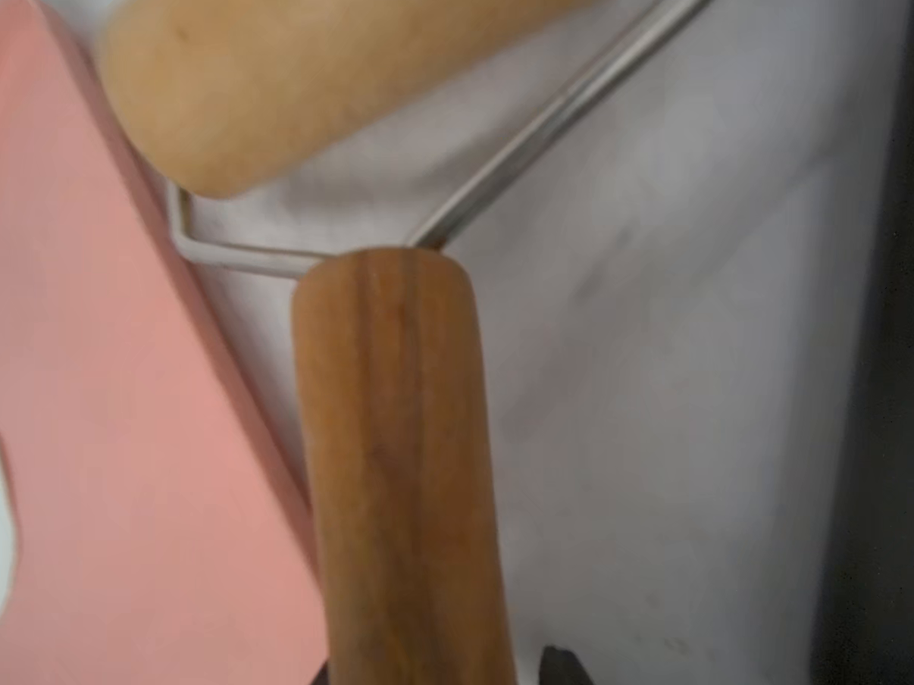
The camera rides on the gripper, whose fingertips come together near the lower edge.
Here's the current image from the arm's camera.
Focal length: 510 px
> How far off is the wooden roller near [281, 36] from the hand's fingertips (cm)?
10.9 centimeters
